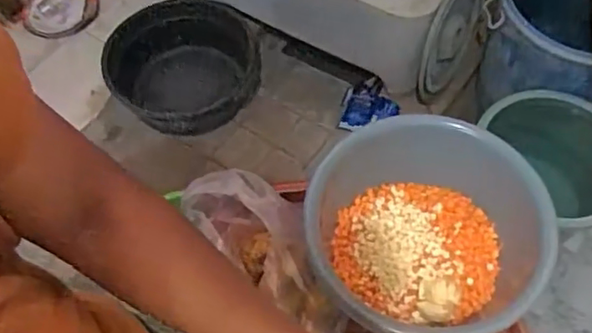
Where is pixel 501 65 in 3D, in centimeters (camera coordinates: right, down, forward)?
(50.9, -25.0, 144.6)

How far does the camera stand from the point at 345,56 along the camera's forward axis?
161.4cm

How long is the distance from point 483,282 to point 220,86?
1.034 meters

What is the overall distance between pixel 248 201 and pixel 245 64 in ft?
3.155

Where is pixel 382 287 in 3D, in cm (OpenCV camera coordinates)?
(11.6, 16.2, 78.0)

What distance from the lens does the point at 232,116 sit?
162.3 centimetres

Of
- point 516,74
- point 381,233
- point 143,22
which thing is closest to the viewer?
point 381,233

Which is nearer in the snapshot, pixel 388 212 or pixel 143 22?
pixel 388 212

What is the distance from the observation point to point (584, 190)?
3.931 ft

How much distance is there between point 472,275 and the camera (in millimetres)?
790

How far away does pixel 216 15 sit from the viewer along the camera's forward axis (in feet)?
5.335

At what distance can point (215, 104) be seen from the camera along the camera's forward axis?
162.9 centimetres

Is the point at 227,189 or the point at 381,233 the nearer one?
the point at 227,189

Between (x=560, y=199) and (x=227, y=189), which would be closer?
(x=227, y=189)

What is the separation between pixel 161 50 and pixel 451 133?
1.047 metres

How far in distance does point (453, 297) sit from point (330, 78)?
1.095 meters

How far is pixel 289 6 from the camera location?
65.61 inches

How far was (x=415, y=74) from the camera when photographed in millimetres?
1554

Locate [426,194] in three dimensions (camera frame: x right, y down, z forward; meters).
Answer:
(0.194, 0.041, 0.862)

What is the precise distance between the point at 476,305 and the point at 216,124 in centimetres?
101.5

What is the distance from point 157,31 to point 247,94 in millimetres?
302

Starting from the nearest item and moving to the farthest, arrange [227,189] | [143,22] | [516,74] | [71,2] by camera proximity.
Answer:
1. [227,189]
2. [516,74]
3. [143,22]
4. [71,2]

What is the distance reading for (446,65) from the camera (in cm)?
151.1
